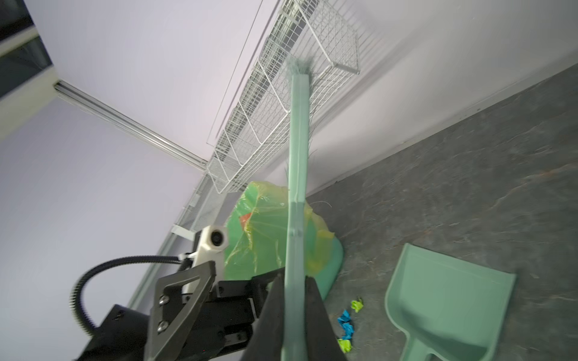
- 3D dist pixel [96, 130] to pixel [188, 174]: 33.8 cm
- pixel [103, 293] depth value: 62.3 cm
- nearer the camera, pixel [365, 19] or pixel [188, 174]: Pixel [365, 19]
